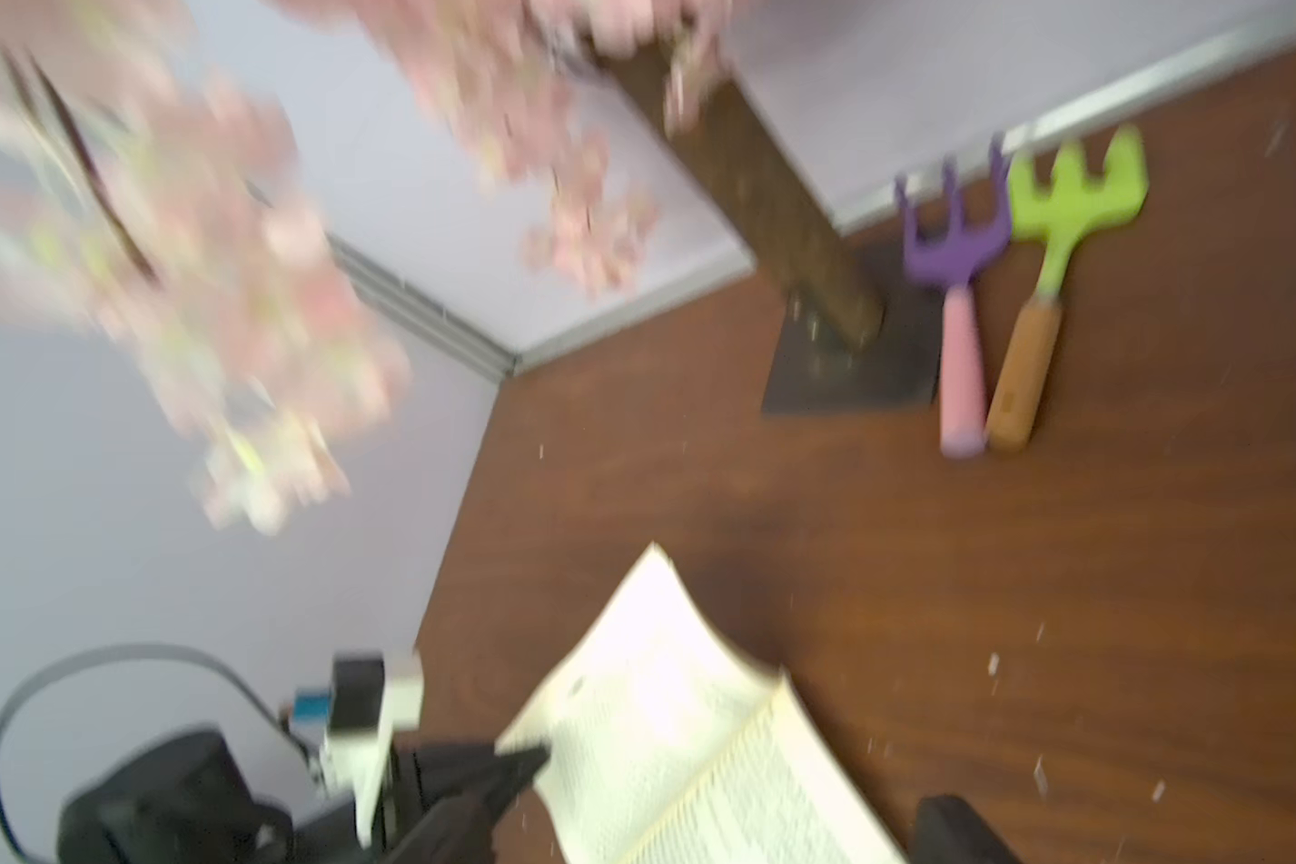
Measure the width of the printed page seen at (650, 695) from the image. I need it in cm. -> 11.4
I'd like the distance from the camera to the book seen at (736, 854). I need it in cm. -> 36.9
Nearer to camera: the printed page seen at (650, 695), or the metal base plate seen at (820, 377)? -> printed page
